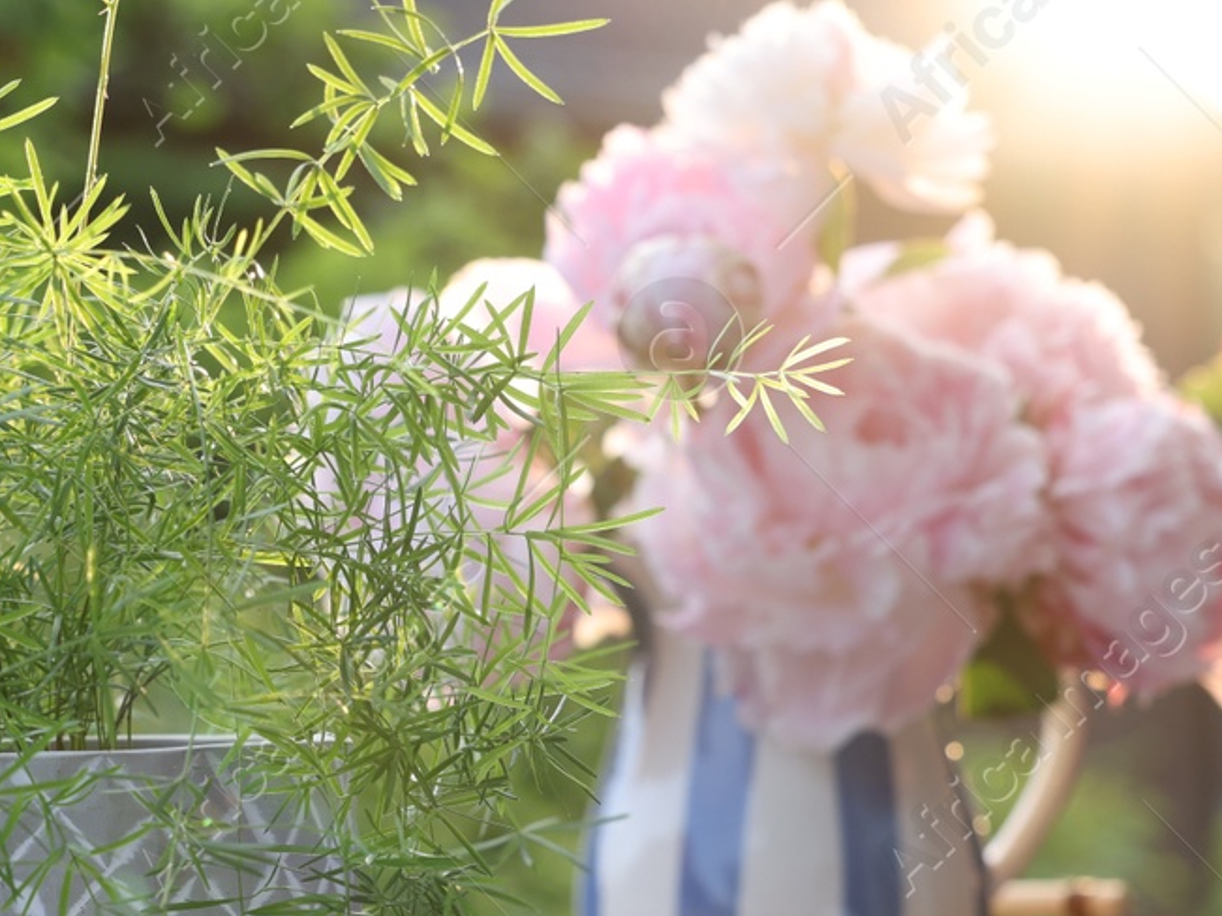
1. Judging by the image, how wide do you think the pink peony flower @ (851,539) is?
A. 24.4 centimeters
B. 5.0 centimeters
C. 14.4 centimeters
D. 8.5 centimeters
C
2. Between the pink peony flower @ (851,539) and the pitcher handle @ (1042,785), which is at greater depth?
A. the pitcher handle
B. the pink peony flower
A
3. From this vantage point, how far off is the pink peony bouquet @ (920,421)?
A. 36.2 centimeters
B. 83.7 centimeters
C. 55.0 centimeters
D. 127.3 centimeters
D
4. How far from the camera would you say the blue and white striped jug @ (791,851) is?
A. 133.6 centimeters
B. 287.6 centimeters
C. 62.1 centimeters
A
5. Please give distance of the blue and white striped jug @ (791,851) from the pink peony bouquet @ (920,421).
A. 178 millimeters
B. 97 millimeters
A
